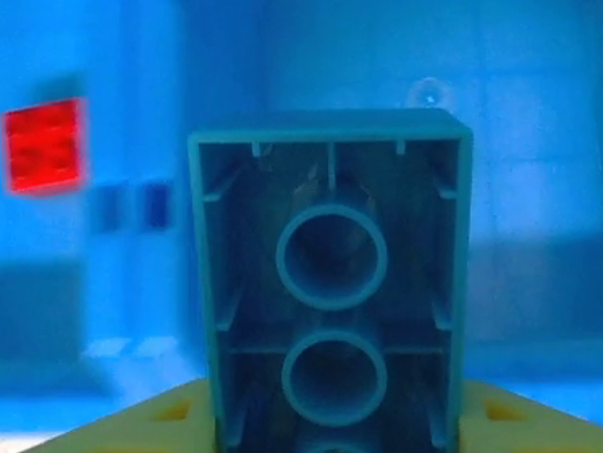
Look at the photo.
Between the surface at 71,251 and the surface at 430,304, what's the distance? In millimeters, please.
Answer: 204 millimeters.
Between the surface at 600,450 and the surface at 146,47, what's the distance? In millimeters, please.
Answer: 120 millimeters.
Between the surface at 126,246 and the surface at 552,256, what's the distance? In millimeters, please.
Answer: 161 millimeters.
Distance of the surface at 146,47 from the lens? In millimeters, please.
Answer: 143 millimeters.
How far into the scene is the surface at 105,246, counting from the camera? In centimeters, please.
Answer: 14.1 centimeters.
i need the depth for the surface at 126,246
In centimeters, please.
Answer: 14.1 centimeters.
